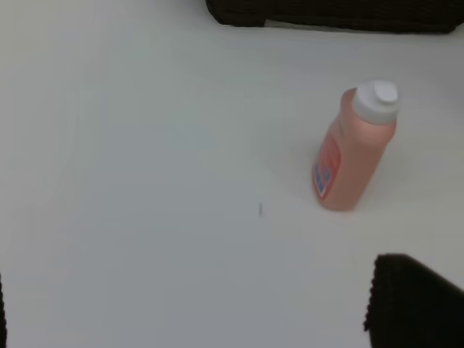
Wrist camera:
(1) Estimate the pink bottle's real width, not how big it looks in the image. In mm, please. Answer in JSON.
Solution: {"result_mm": 38}
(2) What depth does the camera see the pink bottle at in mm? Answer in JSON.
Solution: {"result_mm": 342}
